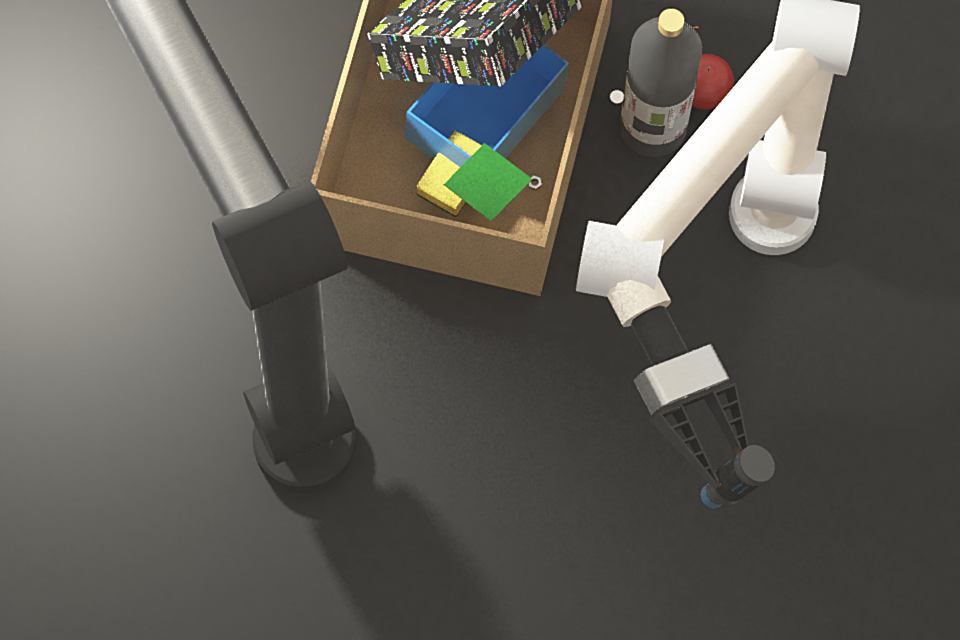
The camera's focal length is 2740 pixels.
How far do you reckon the point at (934, 352) is from the tile at pixel (487, 182)? Round it.
Around 2 ft, point to point.
What distance separates the bottle at pixel (660, 84) from the camera? Round it.
About 11 ft.
Along the viewing direction, how far away is the tile at pixel (487, 182)? Round it.
11 ft, roughly.
Determine whether the point at (789, 114) is positioned at a distance of less than 7 ft from the camera. Reply YES or NO.
NO
